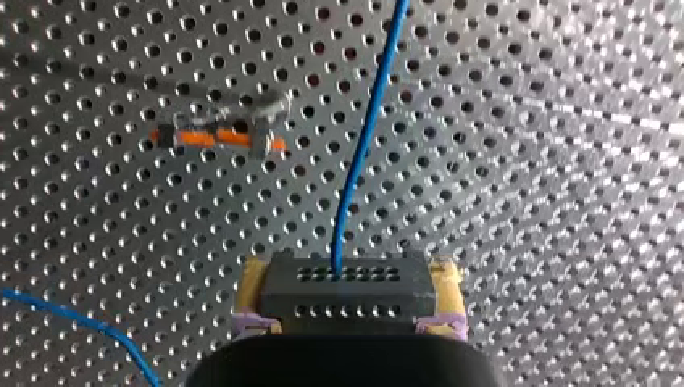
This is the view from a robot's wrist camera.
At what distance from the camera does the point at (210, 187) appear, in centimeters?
32.2
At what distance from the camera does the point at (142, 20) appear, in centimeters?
29.4
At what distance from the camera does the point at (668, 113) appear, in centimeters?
30.8
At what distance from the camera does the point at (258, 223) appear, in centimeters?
33.3
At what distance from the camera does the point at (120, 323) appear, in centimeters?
34.9
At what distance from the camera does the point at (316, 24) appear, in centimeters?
29.6
